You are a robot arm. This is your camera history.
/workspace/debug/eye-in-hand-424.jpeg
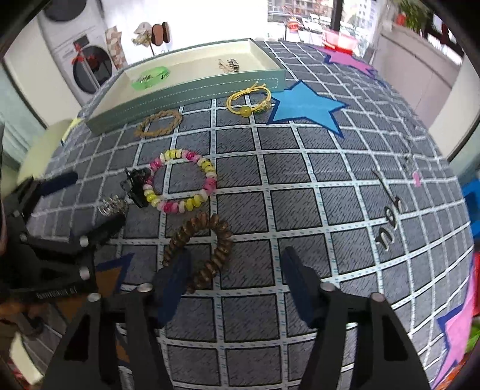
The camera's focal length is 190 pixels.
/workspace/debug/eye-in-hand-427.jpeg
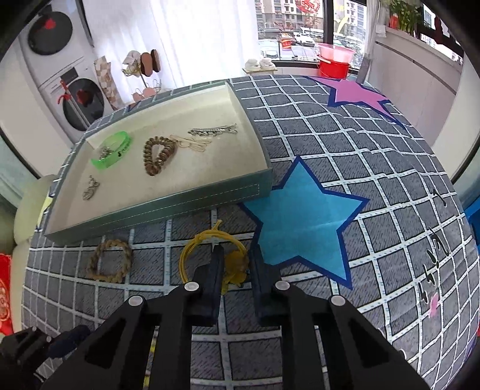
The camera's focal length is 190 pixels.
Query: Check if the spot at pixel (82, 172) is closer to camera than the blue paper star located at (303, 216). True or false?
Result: false
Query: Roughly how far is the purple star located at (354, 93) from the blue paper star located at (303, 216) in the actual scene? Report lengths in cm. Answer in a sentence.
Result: The vector from the purple star located at (354, 93) to the blue paper star located at (303, 216) has a length of 31.6cm.
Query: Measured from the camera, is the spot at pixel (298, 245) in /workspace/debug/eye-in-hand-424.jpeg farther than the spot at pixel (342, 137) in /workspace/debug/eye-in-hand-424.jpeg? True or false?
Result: false
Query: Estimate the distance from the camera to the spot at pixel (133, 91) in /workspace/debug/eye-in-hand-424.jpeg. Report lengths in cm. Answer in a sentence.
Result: From the lens, the spot at pixel (133, 91) in /workspace/debug/eye-in-hand-424.jpeg is about 25.5cm away.
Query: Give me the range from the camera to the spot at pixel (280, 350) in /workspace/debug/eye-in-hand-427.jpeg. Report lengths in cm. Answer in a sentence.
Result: The spot at pixel (280, 350) in /workspace/debug/eye-in-hand-427.jpeg appears at a camera distance of 9.5cm.
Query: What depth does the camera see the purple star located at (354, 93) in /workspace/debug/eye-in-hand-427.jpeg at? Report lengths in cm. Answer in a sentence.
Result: Seen from the camera, the purple star located at (354, 93) in /workspace/debug/eye-in-hand-427.jpeg lies at a depth of 26.1cm.
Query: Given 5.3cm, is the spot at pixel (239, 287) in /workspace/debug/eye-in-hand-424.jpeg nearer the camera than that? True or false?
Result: false
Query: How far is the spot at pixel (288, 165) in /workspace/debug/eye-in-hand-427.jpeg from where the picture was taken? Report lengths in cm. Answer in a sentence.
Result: From the lens, the spot at pixel (288, 165) in /workspace/debug/eye-in-hand-427.jpeg is about 18.0cm away.
